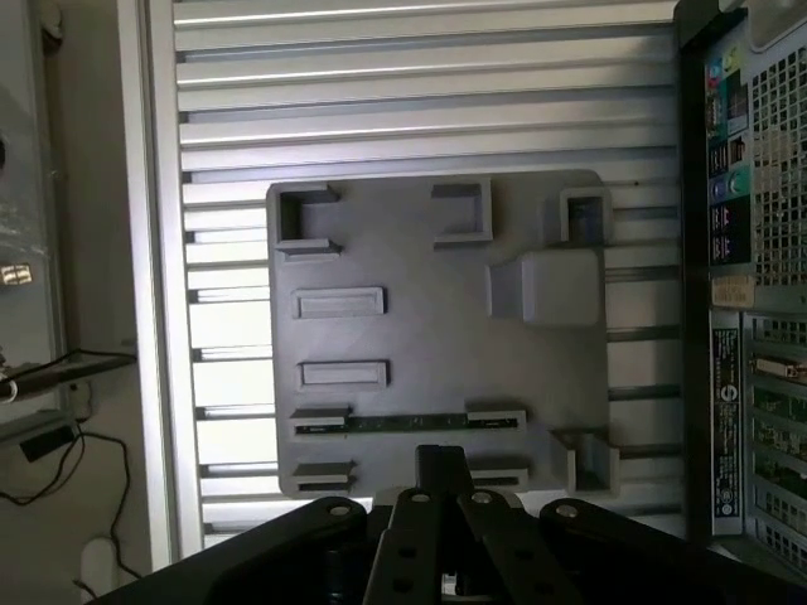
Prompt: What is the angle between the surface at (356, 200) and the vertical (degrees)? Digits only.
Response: 87

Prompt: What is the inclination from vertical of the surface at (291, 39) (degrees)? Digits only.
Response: 90

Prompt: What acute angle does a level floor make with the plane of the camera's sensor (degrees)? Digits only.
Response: 2

